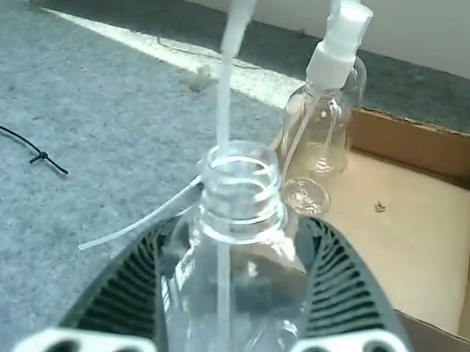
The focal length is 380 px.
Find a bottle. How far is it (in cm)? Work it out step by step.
Location: (241, 214)
Endpoints: (166, 246), (295, 246)
Apparent size = 295 − 166 = 129 px
True size ≈ 3.6 cm
Distance from the camera = focal length × true size / apparent size = 380 × 3.6 / 129 = 10.6 cm
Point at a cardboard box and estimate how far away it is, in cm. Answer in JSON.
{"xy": [420, 196], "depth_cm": 28.8}
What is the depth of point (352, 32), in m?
0.19
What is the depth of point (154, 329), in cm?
8.3
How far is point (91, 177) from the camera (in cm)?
30.2
